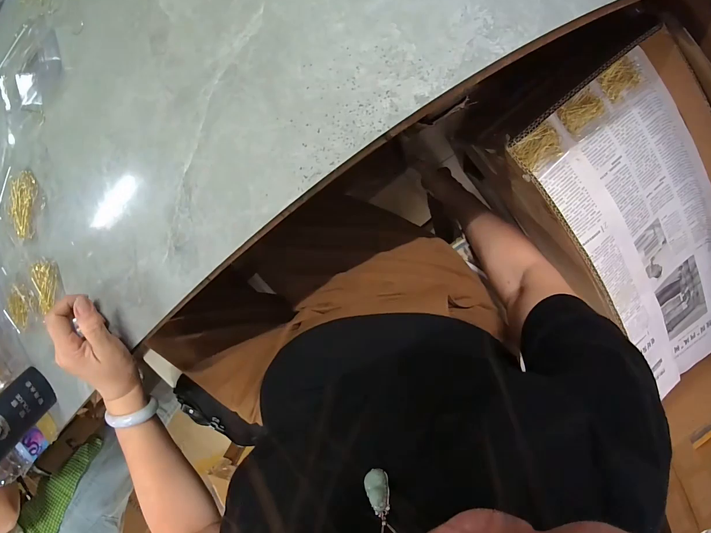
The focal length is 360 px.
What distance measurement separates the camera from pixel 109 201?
0.233 metres

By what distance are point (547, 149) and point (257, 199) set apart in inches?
14.07

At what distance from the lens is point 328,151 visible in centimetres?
20.4

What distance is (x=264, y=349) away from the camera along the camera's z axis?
0.446 meters

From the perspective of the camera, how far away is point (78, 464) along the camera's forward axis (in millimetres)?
591

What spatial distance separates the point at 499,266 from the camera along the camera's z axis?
409mm

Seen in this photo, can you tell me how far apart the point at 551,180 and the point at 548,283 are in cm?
15.4

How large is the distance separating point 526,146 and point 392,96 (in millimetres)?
268

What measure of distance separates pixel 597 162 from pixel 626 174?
2.11 inches

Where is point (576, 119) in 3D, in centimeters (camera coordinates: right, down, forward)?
(27.5, -18.9, 35.5)

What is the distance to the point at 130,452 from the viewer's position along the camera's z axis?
26.8 centimetres

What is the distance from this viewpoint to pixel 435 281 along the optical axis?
1.268 feet

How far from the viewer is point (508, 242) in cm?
40.5

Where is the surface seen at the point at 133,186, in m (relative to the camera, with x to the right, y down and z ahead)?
(-0.165, -0.065, 0.227)

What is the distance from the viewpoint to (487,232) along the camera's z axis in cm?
43.9

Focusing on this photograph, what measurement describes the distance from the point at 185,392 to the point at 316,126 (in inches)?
24.20

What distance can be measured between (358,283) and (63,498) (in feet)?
2.862

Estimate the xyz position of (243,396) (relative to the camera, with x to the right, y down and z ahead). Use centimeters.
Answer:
(-15.7, 18.2, 46.2)
